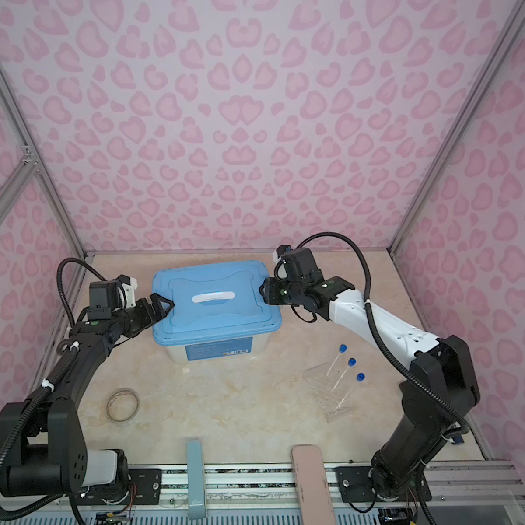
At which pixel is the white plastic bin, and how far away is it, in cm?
(252, 345), 91.1 cm
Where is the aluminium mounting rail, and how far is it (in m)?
(235, 495), 0.740 m
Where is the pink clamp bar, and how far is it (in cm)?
(316, 506), 69.8 cm
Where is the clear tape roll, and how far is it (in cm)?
(123, 389), 89.3 cm
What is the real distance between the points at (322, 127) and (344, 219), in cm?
35.8
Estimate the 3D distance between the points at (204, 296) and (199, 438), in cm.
35.6
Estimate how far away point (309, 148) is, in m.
0.970
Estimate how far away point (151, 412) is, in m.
0.863
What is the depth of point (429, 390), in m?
0.428
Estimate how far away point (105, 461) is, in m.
0.615
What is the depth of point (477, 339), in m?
0.888
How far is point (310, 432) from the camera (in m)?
0.829
